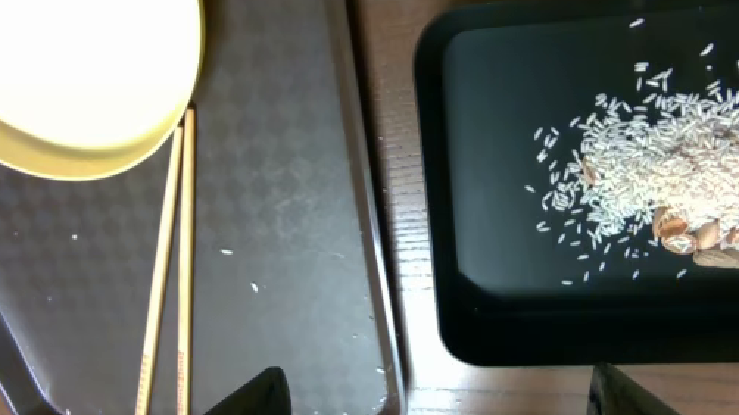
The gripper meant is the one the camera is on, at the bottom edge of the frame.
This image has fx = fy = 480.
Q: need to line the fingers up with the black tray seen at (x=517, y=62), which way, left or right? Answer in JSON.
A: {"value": "right"}
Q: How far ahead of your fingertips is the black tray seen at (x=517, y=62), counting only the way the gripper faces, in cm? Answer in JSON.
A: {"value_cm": 18.6}
